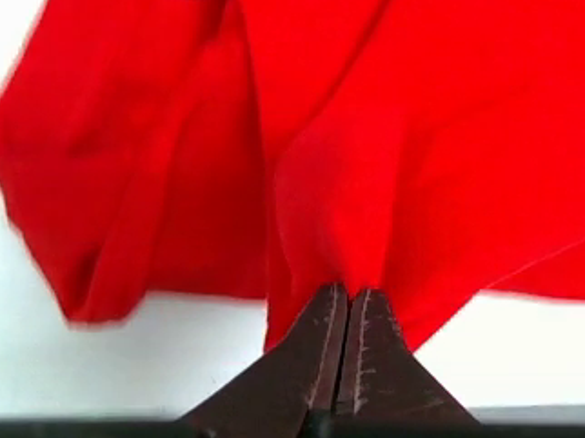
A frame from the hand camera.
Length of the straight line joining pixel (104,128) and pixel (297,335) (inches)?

roughly 5.5 inches

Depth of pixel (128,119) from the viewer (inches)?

roughly 9.1 inches

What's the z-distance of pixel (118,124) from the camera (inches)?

roughly 9.1 inches

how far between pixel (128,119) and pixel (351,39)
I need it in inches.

roughly 2.9 inches

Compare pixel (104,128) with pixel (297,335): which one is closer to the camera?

pixel (297,335)

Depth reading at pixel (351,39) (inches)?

roughly 8.9 inches

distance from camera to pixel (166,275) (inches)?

roughly 9.6 inches

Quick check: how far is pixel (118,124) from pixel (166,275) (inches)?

roughly 2.0 inches

